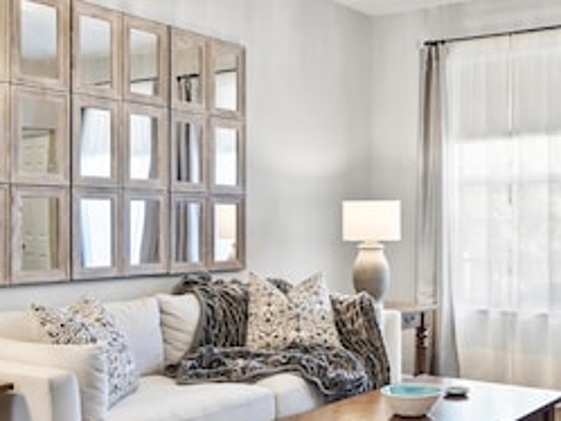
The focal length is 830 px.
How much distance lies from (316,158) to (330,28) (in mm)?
907

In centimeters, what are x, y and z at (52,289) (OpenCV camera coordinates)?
(-102, 37, 403)

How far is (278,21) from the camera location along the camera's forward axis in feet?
17.2

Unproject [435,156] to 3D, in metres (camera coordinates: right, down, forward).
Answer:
(1.06, -0.37, 5.53)

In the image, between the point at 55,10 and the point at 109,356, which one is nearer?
the point at 109,356

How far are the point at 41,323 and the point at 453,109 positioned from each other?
317cm

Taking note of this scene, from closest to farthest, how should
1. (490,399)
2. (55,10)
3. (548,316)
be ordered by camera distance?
(490,399)
(55,10)
(548,316)

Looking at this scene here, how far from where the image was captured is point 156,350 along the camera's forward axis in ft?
13.4

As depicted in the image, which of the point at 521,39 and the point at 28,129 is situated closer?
the point at 28,129

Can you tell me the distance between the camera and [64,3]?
159 inches

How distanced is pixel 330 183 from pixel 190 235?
1.31 m

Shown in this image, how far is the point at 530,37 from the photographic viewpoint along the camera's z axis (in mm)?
5142

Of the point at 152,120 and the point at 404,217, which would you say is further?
the point at 404,217

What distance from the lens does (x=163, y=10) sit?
4.55 meters

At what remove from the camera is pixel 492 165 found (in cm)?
531

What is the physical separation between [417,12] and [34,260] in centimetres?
318

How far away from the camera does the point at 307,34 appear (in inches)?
215

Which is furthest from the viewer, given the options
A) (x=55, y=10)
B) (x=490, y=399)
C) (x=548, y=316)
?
(x=548, y=316)

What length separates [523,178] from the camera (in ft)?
16.9

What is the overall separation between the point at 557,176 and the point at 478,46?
3.45ft

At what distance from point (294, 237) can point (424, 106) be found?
128cm

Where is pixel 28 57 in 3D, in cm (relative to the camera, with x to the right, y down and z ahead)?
(-109, -68, 392)

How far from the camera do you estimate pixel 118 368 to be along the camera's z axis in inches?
134
